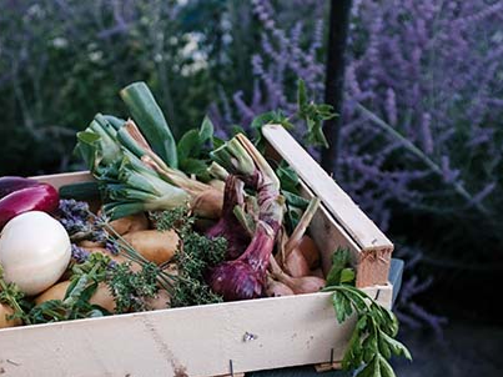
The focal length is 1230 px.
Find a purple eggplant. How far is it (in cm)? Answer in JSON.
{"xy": [3, 216], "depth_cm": 122.7}
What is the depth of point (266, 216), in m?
1.22
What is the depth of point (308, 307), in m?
1.16
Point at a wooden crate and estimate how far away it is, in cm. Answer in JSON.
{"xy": [127, 335], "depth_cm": 113.9}
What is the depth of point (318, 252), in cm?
126.8
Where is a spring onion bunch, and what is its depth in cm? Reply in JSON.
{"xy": [141, 161], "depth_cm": 131.0}
